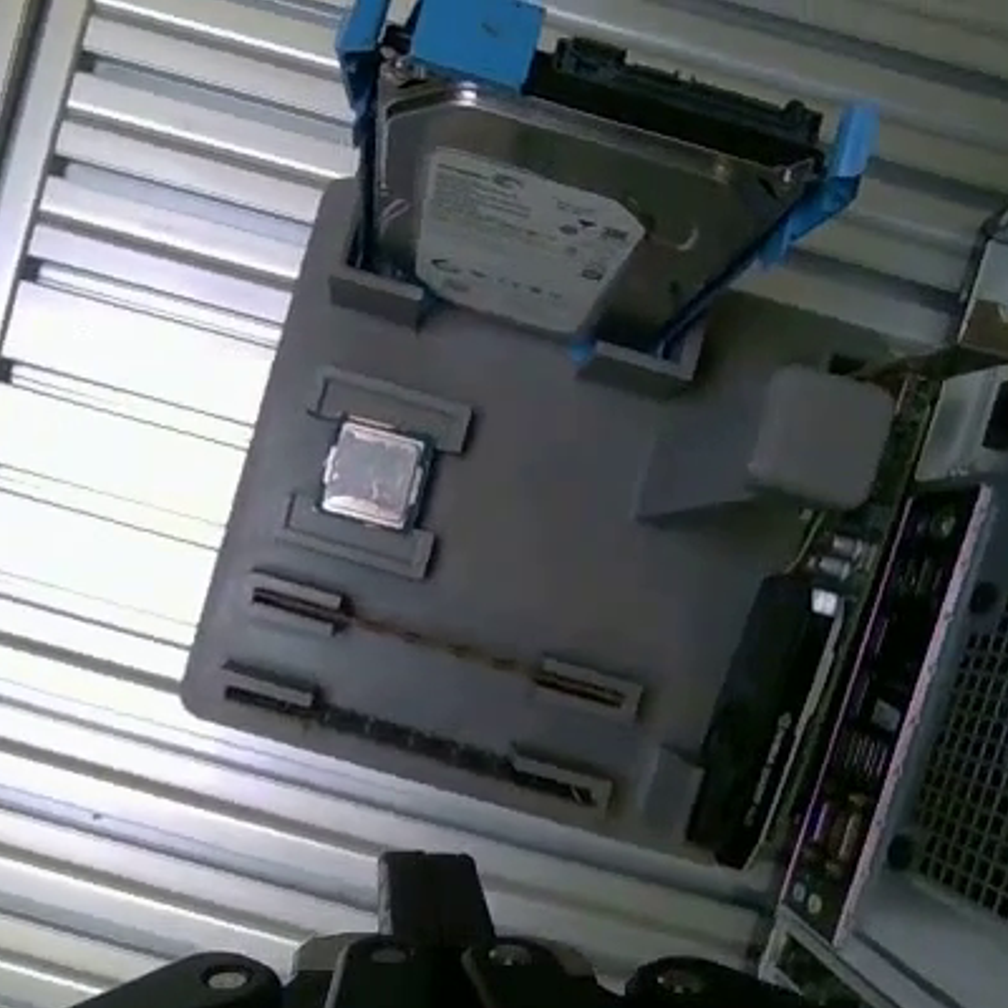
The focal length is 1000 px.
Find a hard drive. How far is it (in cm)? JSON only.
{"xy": [575, 205], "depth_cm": 25.2}
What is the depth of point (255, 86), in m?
0.37
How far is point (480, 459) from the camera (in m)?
0.36
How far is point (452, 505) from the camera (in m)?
0.36
